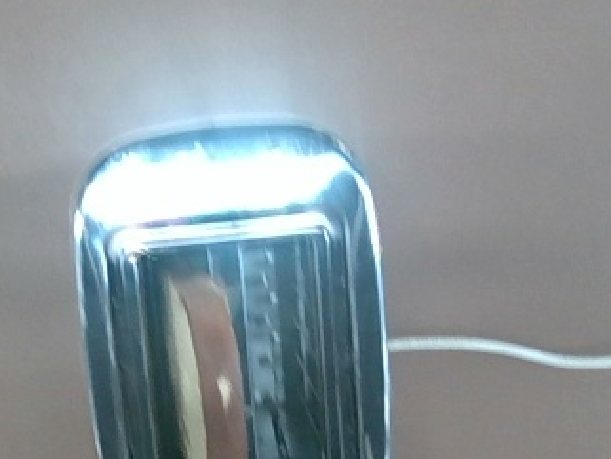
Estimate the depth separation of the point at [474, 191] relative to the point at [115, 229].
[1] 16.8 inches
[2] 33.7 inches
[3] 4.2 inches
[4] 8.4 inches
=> [4]
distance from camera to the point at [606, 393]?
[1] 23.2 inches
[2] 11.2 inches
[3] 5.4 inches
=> [1]
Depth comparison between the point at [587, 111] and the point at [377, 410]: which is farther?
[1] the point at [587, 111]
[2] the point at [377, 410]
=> [1]
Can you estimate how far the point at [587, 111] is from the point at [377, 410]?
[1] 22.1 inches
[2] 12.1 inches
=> [2]
